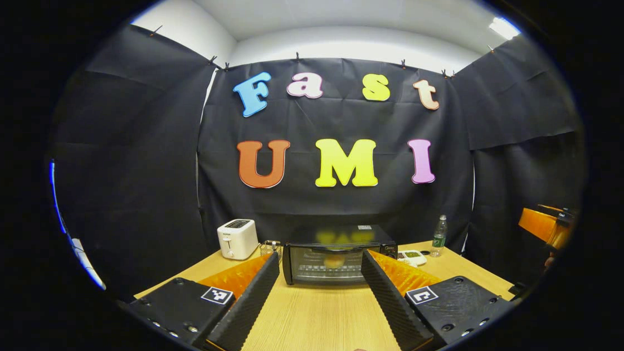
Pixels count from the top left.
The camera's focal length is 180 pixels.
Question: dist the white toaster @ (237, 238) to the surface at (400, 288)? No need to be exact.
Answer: ~69 centimetres

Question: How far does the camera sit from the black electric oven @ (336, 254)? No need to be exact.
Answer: ~46 centimetres

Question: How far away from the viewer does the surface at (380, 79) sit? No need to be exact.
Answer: ~98 centimetres

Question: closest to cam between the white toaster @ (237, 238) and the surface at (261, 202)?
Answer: the white toaster @ (237, 238)

